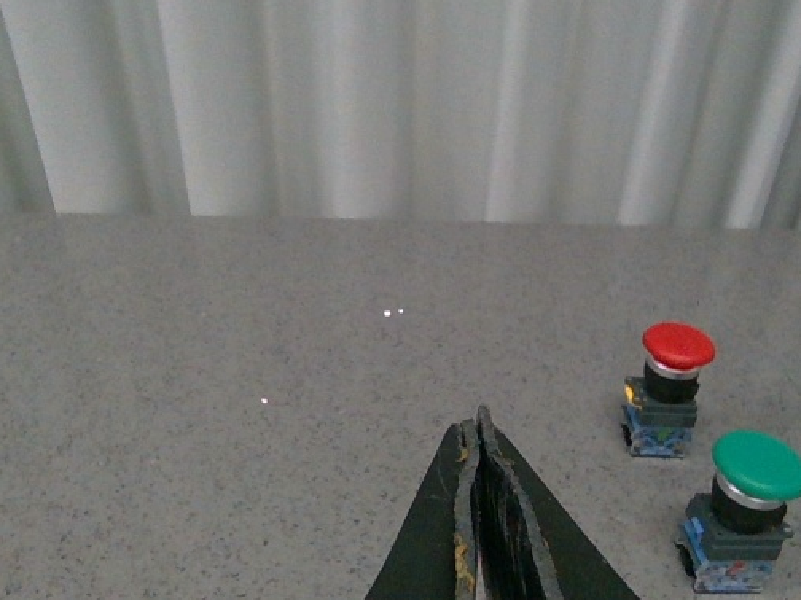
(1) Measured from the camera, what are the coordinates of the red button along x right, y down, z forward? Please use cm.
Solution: (14.8, 2.3, 34.4)
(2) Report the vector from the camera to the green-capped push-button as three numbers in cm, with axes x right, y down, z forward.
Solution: (15.2, 6.8, 27.1)
